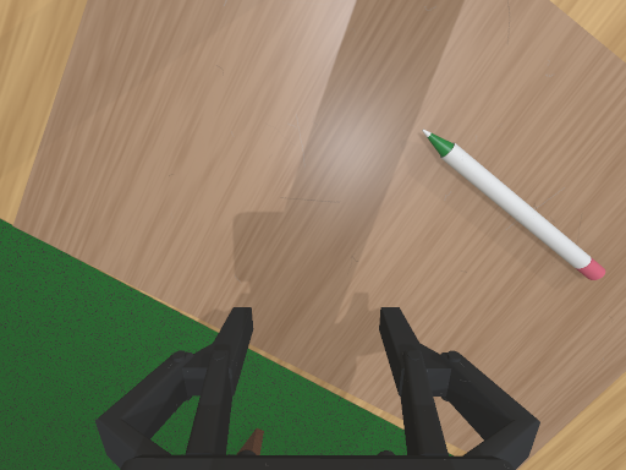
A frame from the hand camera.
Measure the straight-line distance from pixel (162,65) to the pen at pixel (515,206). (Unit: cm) 20.6
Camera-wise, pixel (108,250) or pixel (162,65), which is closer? pixel (162,65)
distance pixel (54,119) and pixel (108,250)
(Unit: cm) 7.8
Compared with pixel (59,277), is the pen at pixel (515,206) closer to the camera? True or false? True.
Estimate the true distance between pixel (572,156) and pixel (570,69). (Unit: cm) 4.6
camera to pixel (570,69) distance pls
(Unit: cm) 16.5
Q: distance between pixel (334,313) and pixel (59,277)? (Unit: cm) 144.1
